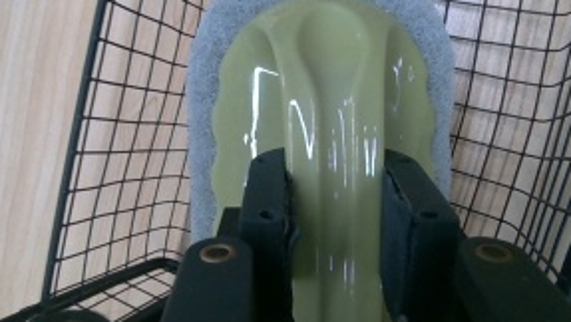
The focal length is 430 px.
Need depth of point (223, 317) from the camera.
Maybe 5.8 centimeters.
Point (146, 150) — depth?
The depth is 20.5 centimeters.
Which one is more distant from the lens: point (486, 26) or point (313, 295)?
Point (486, 26) is farther.
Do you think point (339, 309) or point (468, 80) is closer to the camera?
Point (339, 309), by the look of it.
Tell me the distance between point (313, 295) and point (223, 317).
Around 3.4 centimeters, point to point.
